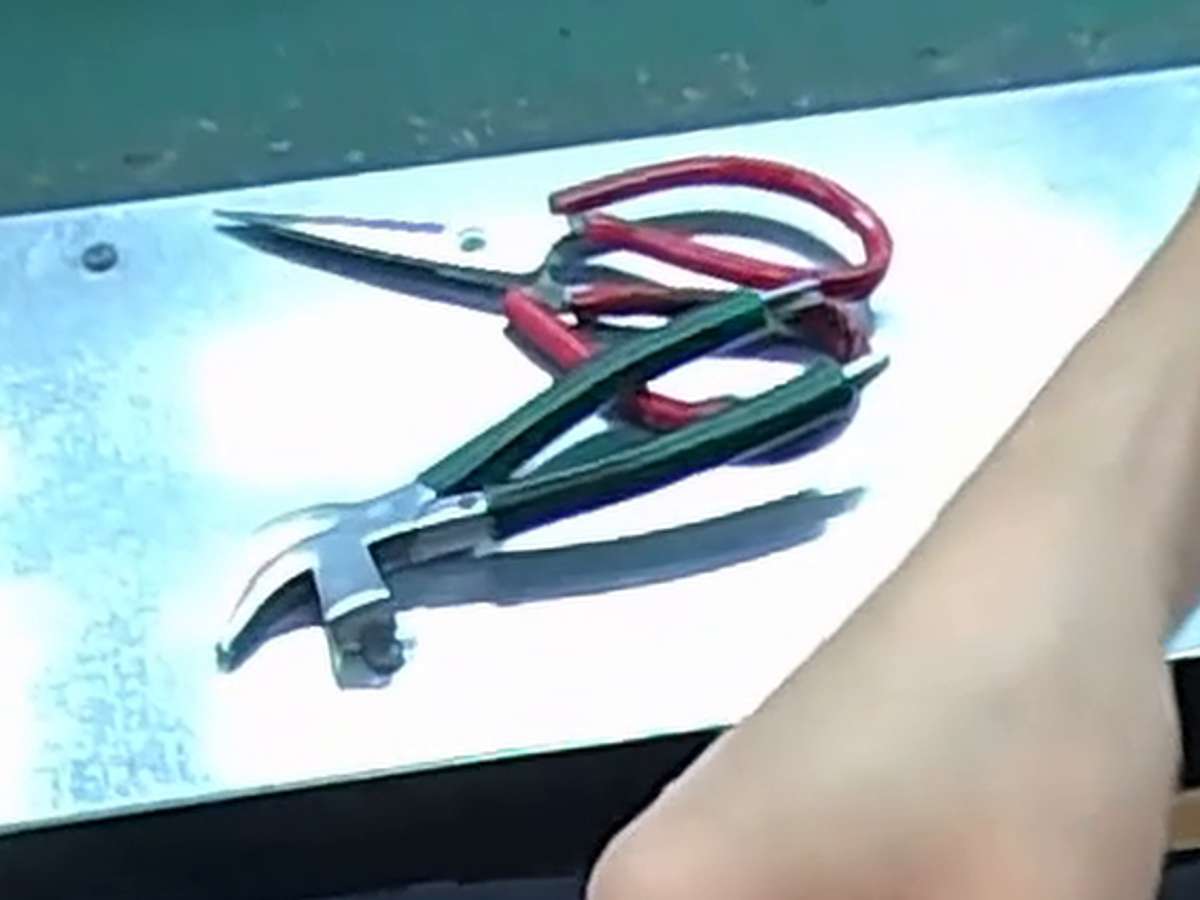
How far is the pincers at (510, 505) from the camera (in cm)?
46.2
